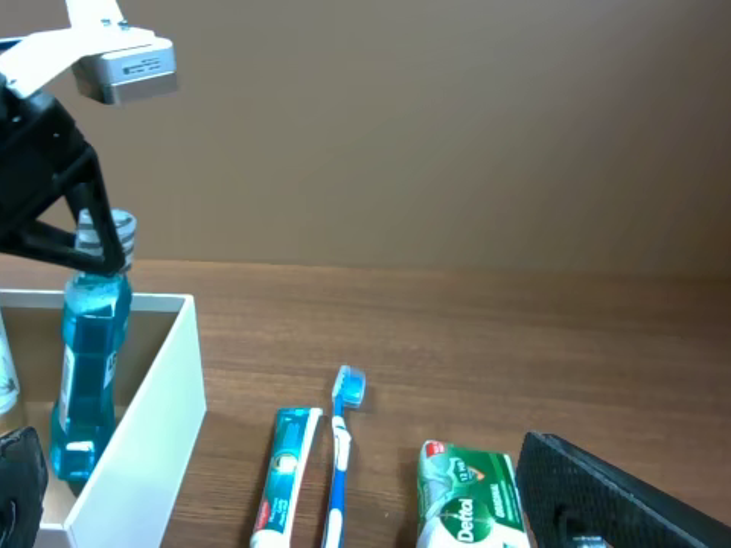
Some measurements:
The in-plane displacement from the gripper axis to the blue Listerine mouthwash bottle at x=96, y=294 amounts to 10.9 centimetres to the left and 5.2 centimetres down.
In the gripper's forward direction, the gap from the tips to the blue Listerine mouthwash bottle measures 16.8 centimetres.
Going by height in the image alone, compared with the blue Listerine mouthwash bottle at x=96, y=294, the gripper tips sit lower.
